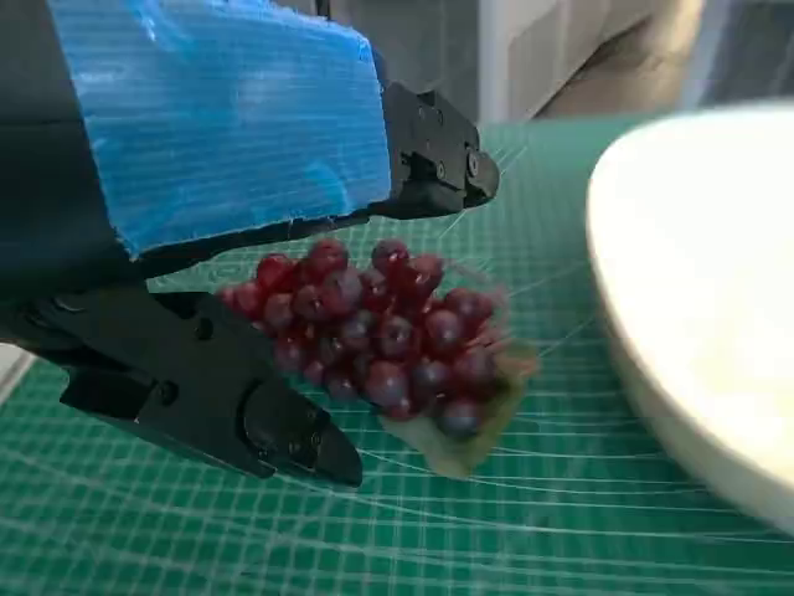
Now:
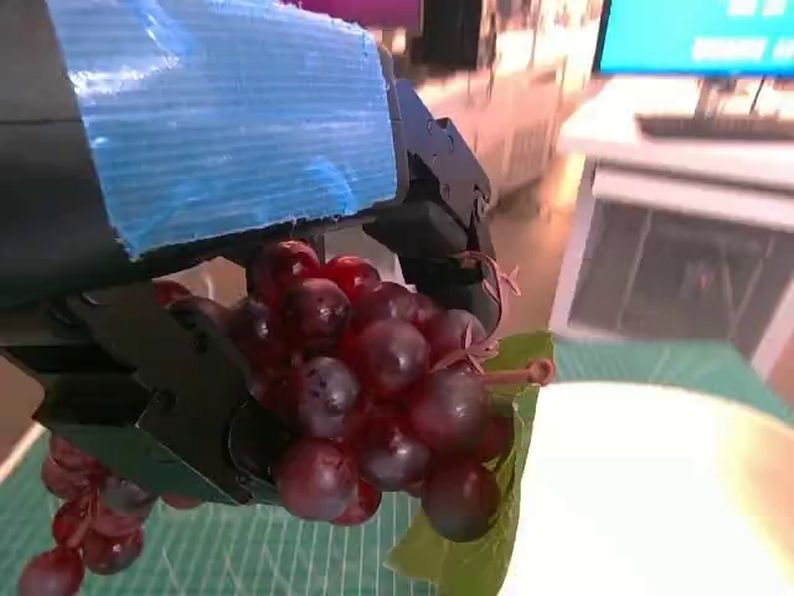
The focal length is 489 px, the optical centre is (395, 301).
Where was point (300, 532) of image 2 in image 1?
hidden
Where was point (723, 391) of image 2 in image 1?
out of view
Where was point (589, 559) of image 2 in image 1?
[753, 302]
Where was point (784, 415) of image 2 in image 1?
out of view
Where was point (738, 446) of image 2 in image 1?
out of view
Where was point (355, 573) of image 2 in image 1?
hidden
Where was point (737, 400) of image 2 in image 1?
out of view
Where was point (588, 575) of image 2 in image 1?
[752, 316]
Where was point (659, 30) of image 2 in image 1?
out of view
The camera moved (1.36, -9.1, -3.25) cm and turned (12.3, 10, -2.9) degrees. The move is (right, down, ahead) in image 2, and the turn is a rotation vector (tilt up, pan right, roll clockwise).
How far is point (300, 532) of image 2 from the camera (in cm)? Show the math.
In image 1: hidden, so can't triangulate
Depth ≈ 29.0 cm
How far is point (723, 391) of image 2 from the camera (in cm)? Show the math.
In image 1: out of view, so can't triangulate
Depth ≈ 41.2 cm
